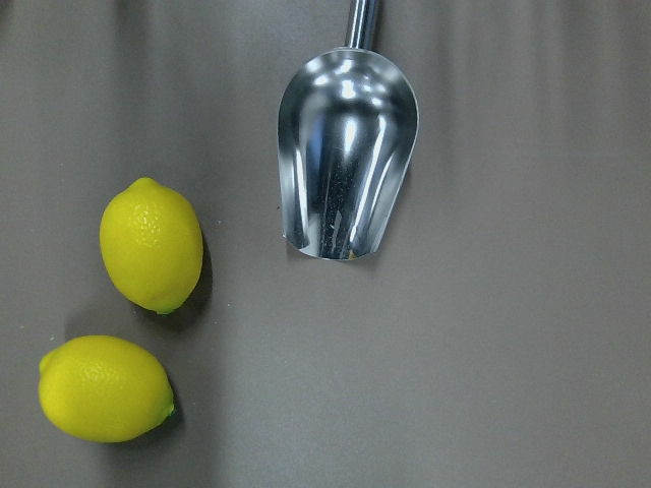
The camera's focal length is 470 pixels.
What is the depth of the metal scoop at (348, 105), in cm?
33.3
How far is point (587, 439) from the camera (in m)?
0.378
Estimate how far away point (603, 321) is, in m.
0.376
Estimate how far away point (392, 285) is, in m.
0.369
